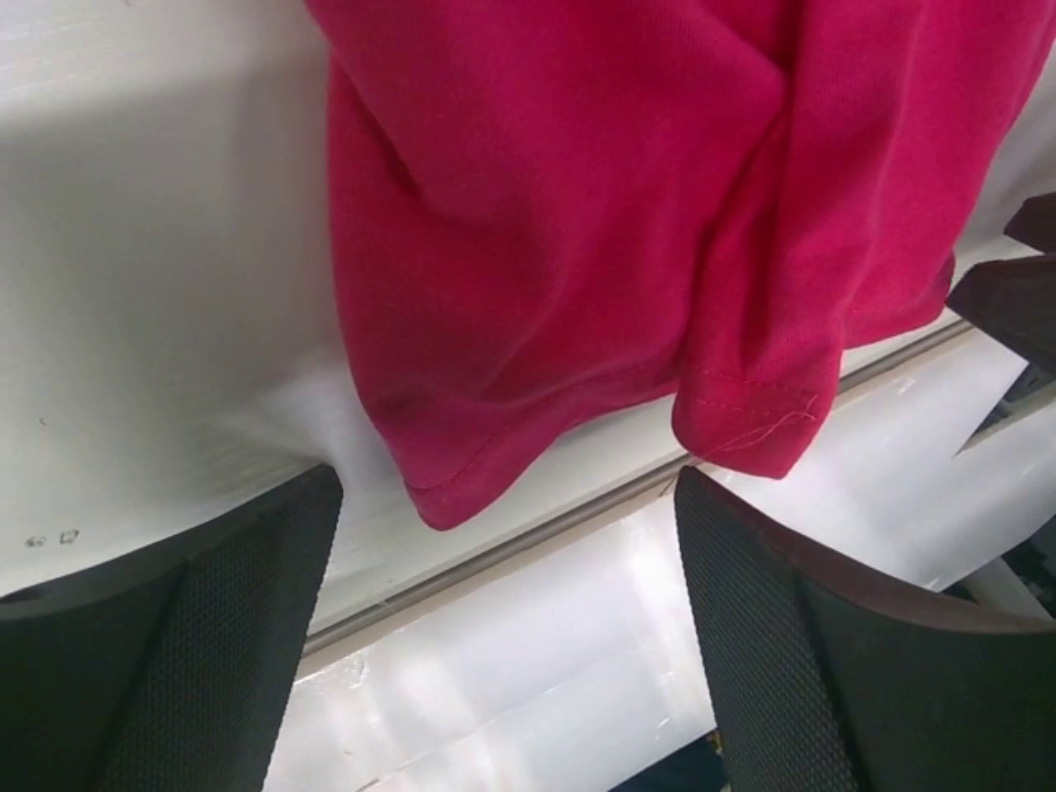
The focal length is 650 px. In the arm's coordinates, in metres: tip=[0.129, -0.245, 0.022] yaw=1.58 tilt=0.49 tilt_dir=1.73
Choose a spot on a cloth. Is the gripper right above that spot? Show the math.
Cloth: pixel (603, 207)
Spot straight below the gripper: (497, 467)
Offset right in the picture ≈ 0.024 m
Offset up in the picture ≈ 0.061 m
Picture right, in the arm's axes = (cos(yaw), sin(yaw)) = (cos(1.58), sin(1.58)) = (-0.009, 1.000)
Picture up, in the arm's axes = (-sin(yaw), cos(yaw)) = (-1.000, -0.009)
Move = offset right × picture right + offset up × picture up = 0.024 × (-0.009, 1.000) + 0.061 × (-1.000, -0.009) = (-0.061, 0.023) m
Goal = tip + move = (0.129, -0.245) + (-0.061, 0.023) = (0.068, -0.222) m
Distance to move = √((-0.061)² + 0.023²) = 0.065 m
Lined up (within 0.02 m)? 0.065 ≥ 0.02, so no
